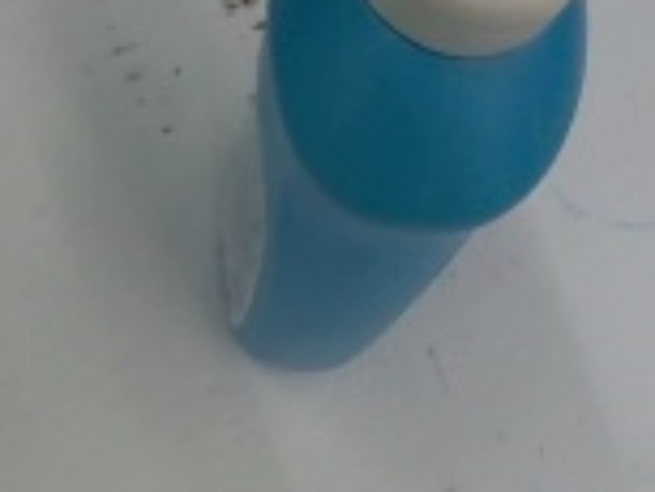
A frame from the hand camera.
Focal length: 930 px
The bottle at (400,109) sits 14 centimeters from the camera.
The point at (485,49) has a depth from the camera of 14 centimeters.
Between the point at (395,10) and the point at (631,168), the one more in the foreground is the point at (395,10).
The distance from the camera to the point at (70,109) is 30 centimeters.
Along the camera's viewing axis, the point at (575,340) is 31 centimeters out.
